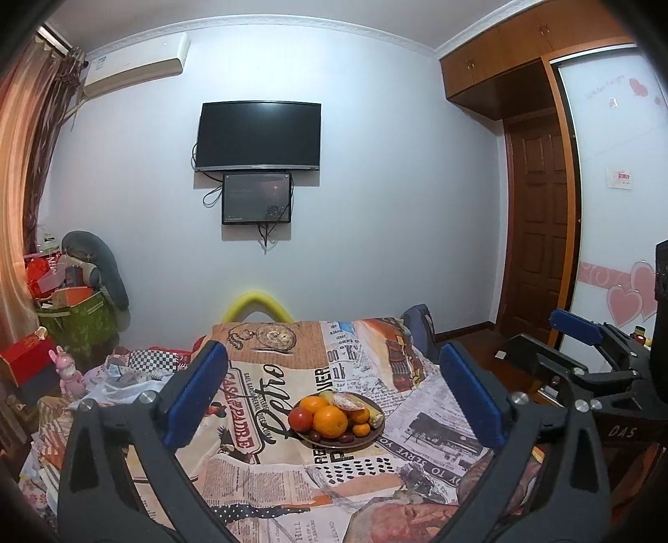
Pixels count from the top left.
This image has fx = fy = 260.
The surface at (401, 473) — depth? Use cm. approx. 32.5 cm
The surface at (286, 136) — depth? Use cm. approx. 131.7 cm
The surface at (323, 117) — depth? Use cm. approx. 141.5 cm
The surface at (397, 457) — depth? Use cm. approx. 36.6 cm
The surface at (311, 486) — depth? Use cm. approx. 30.1 cm
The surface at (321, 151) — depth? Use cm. approx. 145.7 cm
